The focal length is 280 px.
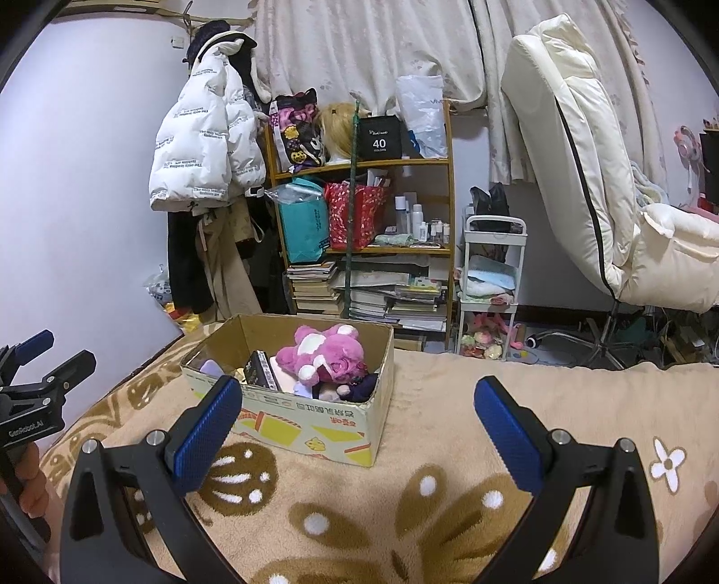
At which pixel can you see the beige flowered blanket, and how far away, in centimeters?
(427, 449), 29.2 centimeters

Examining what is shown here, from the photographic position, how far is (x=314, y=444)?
0.27 meters

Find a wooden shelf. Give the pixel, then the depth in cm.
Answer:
(410,251), 99.1 cm

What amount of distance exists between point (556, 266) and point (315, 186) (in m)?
1.13

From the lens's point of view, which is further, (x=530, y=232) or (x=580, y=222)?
(x=530, y=232)

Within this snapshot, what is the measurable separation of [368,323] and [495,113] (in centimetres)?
100.7

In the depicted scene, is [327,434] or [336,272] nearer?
[327,434]

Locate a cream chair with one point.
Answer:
(584, 157)

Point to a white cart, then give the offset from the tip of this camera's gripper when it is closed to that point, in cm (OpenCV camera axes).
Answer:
(492, 279), offset (44.1, -10.0, 71.4)

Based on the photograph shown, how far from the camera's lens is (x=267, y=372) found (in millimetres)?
319

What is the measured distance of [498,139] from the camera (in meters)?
0.84

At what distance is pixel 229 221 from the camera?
3.473 feet

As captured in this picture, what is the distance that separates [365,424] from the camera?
0.785 ft

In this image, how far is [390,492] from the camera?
0.24m

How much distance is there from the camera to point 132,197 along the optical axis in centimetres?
88.5

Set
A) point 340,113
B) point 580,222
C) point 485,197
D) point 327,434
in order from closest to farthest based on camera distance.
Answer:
point 327,434, point 580,222, point 485,197, point 340,113

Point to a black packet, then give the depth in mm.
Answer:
[260,370], 315 mm

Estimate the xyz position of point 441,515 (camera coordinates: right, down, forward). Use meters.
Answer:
(0.085, 0.222, 0.209)

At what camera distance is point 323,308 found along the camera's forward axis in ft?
3.88

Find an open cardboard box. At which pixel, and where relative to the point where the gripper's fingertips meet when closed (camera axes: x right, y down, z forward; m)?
(332, 431), offset (-0.027, 0.096, 0.125)

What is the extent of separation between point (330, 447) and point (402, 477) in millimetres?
88

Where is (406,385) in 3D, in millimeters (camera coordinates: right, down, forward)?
(72, 131, 397)

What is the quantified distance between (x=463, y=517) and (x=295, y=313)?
3.689 ft
